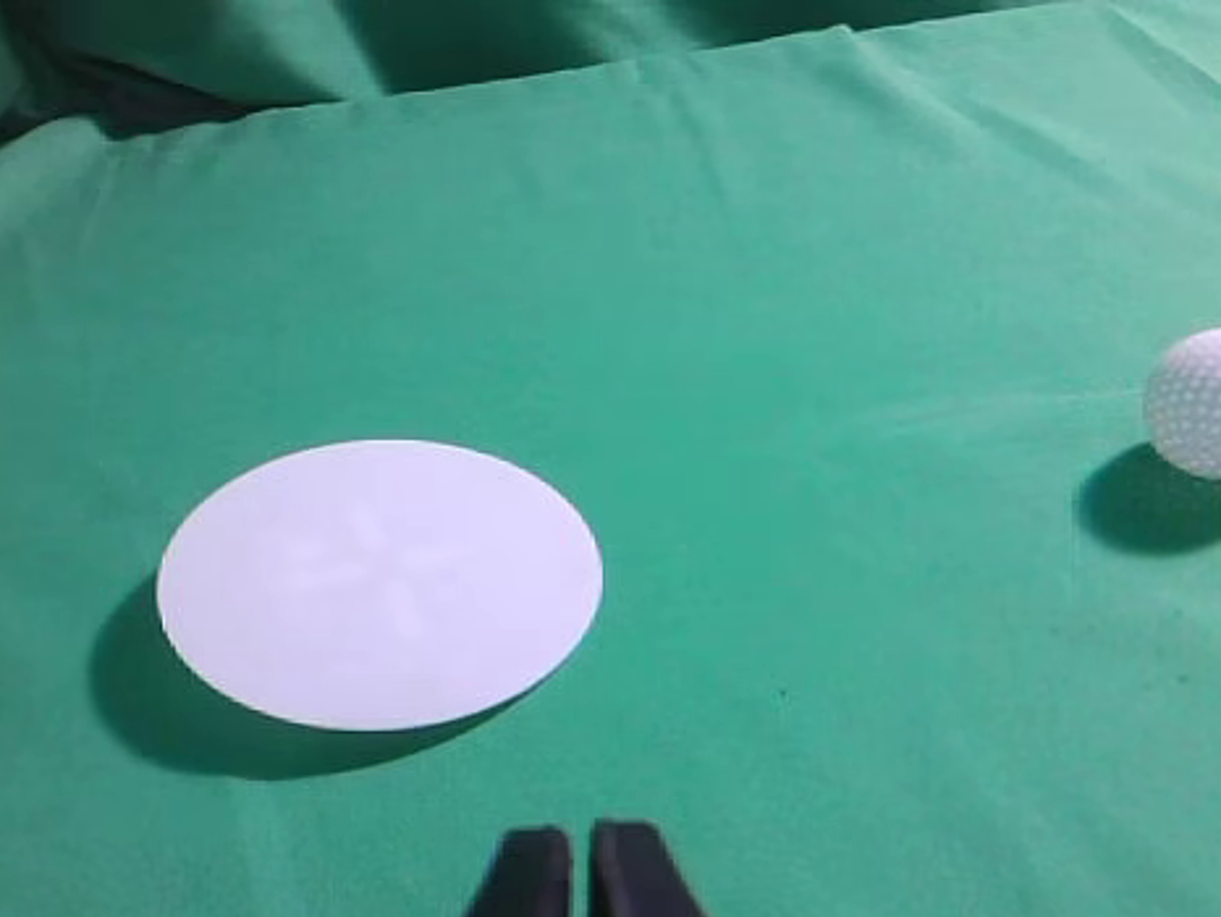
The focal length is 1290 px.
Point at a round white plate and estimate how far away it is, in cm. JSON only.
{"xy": [370, 588], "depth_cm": 34.6}
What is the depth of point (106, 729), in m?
0.325
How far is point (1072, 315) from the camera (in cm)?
43.3
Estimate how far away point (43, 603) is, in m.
0.365
